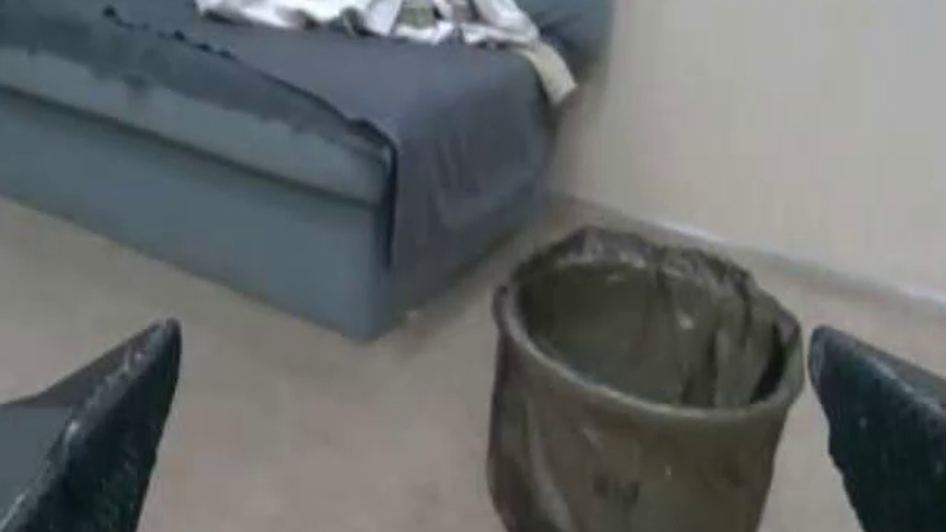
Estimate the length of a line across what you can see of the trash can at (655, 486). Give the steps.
Physical size ≈ 21.5 cm
Edge pixels: (490, 434), (758, 519)
Size in pixels = √((758 - 490)² + (519 - 434)²) = 281 px
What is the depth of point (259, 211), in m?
1.143
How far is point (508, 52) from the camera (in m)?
1.347
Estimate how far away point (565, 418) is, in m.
0.572
